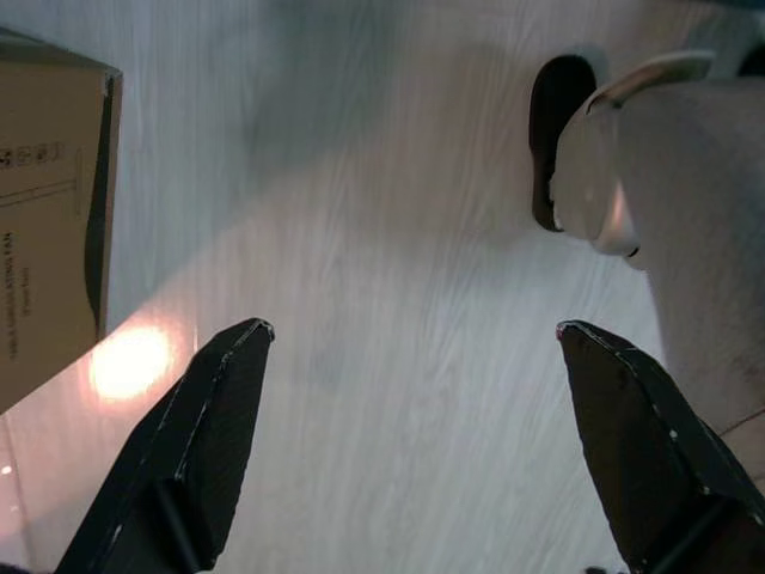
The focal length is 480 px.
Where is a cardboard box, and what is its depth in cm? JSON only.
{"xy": [48, 203], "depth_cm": 52.5}
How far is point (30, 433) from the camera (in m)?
0.830
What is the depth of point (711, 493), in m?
0.064
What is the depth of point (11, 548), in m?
0.949
